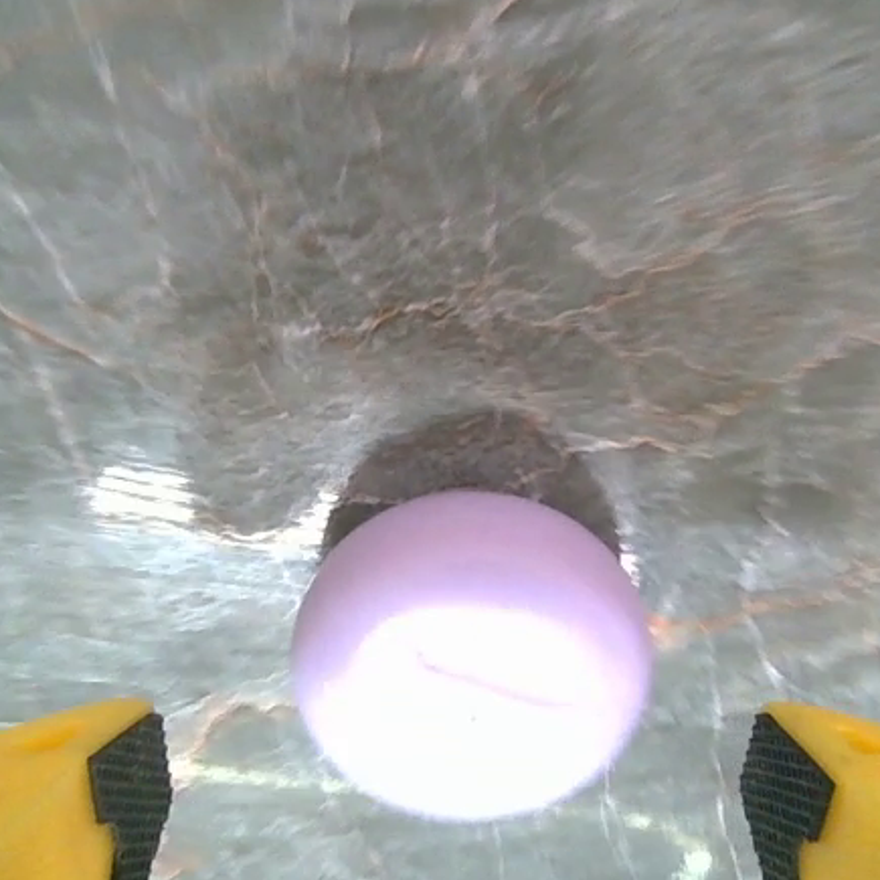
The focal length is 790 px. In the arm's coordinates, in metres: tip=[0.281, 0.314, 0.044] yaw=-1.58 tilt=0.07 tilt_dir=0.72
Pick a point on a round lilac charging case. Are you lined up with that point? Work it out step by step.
Round lilac charging case: at (470, 656)
Spot straight below the gripper: (458, 698)
Error right in the picture ~ 0.002 m
Error up in the picture ~ 0.006 m
Picture right, in the arm's axes = (cos(yaw), sin(yaw)) = (cos(-1.58), sin(-1.58)) = (-0.009, -1.000)
Picture up, in the arm's axes = (-sin(yaw), cos(yaw)) = (1.000, -0.009)
Move = error right * picture right + error up * picture up = 0.002 * (-0.009, -1.000) + 0.006 * (1.000, -0.009) = (0.006, -0.002) m
Target = tip + move = (0.281, 0.314) + (0.006, -0.002) = (0.287, 0.312) m
Length of the move = sqrt(0.006**2 + (-0.002)**2) = 0.006 m
Lined up (within 0.02 m)? 0.006 < 0.02, so yes
